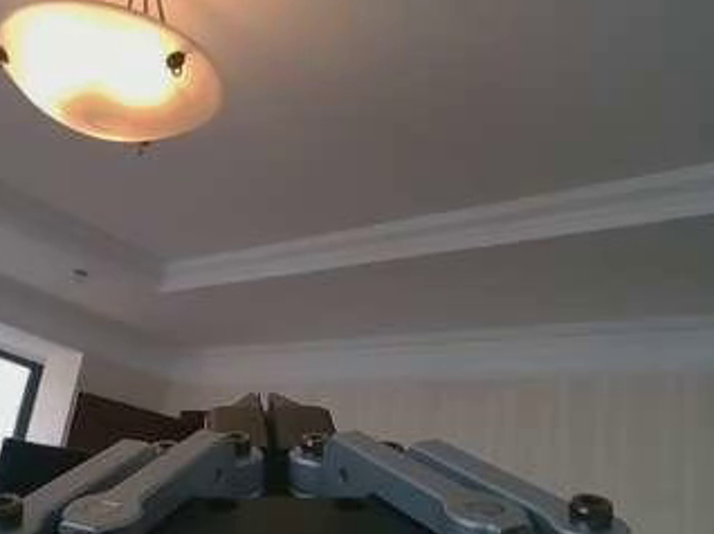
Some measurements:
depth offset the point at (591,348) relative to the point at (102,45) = 209 cm
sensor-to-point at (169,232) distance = 389 cm
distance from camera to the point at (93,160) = 327 cm
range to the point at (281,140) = 295 cm
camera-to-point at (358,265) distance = 358 cm
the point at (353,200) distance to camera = 332 cm
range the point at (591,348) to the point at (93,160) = 221 cm
